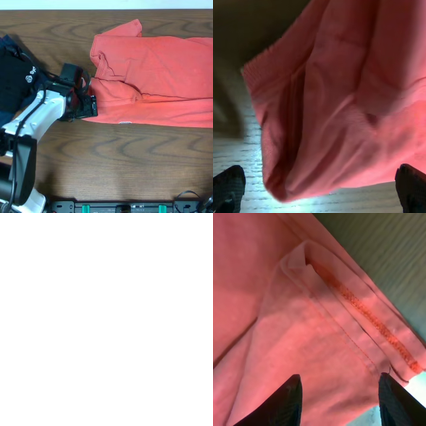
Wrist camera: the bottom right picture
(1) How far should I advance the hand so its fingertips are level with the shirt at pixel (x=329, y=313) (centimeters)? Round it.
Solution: The shirt at pixel (x=329, y=313): 7 cm.
